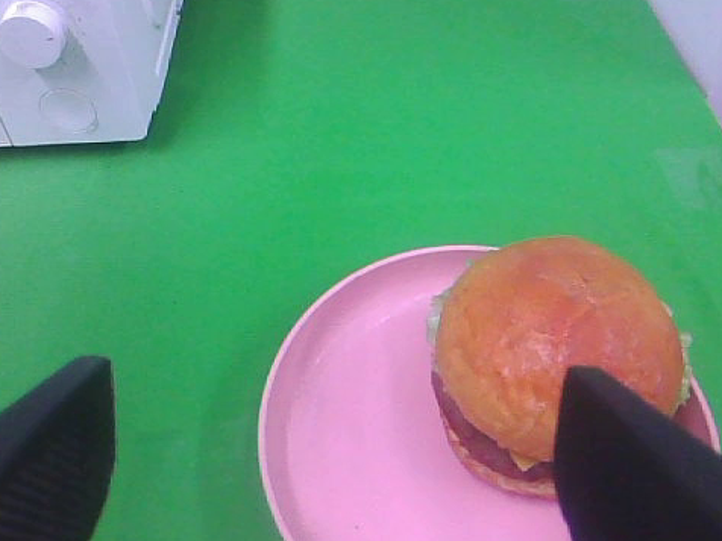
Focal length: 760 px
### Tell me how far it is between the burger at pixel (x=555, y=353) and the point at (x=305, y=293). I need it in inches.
Roughly 7.0 inches.

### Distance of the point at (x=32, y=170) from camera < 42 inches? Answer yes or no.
Yes

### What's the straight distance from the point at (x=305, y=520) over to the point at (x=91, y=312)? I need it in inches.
~7.0 inches

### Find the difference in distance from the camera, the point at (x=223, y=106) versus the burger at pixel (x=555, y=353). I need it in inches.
9.8 inches.

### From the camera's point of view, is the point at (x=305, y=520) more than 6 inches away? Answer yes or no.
Yes

